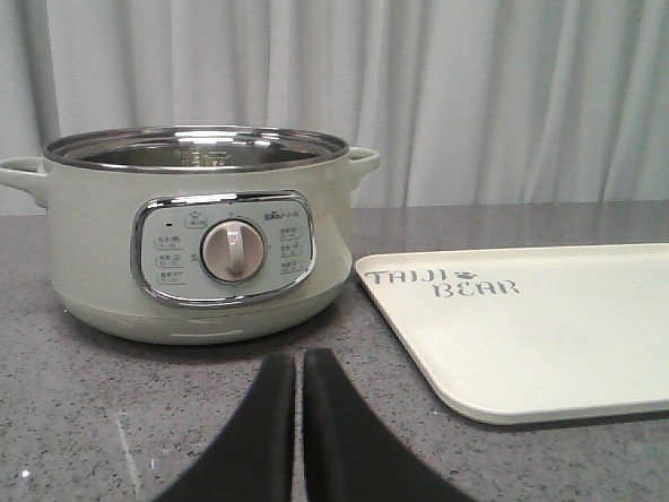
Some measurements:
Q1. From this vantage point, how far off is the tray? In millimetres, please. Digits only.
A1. 420

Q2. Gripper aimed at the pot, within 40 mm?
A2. No

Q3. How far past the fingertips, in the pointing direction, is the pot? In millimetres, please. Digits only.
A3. 226

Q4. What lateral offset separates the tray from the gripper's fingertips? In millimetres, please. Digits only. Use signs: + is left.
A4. -174

